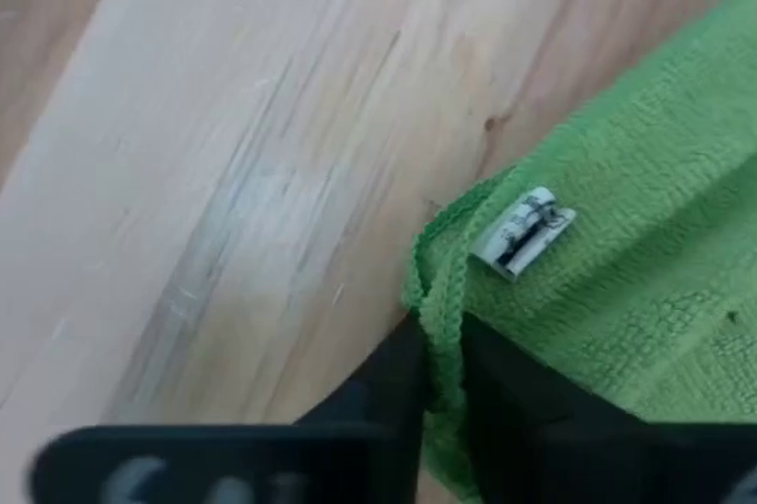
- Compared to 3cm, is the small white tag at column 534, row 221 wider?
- no
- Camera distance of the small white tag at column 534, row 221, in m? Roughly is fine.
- approximately 0.10m
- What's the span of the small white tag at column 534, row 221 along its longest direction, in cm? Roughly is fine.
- approximately 2cm
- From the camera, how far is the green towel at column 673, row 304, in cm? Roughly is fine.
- approximately 10cm
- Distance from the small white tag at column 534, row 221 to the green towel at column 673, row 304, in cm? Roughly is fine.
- approximately 4cm
